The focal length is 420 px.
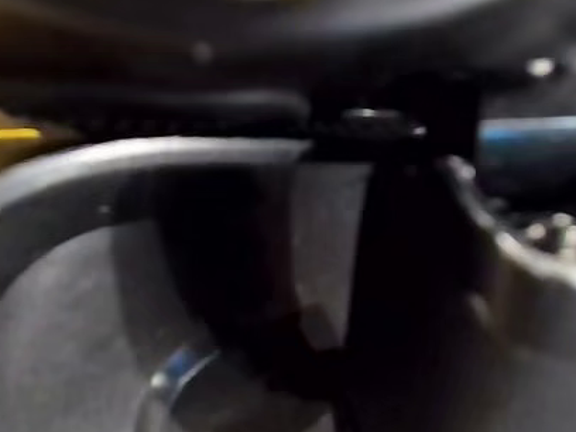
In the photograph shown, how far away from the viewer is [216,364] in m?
0.059

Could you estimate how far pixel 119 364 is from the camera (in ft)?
0.181

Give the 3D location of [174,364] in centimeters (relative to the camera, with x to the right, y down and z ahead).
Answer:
(-1.6, 2.1, 5.8)

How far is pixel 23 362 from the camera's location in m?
0.049

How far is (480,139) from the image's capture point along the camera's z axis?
1.41 inches

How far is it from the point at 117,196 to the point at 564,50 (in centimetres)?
8.2

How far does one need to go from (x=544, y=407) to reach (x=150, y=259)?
0.144 ft

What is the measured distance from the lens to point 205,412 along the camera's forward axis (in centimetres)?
5.9

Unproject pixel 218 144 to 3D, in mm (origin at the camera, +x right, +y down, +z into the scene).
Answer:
(-8, -8, 46)

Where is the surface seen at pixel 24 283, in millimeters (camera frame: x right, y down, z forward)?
(-32, 8, 48)

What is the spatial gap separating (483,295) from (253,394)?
0.039m

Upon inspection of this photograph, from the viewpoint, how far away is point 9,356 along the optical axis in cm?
4.8

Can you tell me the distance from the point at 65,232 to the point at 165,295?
0.016 metres

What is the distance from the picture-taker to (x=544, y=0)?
0.077 metres

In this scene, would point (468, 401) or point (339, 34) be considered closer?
point (468, 401)

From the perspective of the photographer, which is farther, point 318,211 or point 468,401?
point 318,211

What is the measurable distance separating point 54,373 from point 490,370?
0.049 metres

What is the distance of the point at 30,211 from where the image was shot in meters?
0.043

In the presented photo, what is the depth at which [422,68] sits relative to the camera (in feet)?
0.176

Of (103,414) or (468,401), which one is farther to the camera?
(103,414)
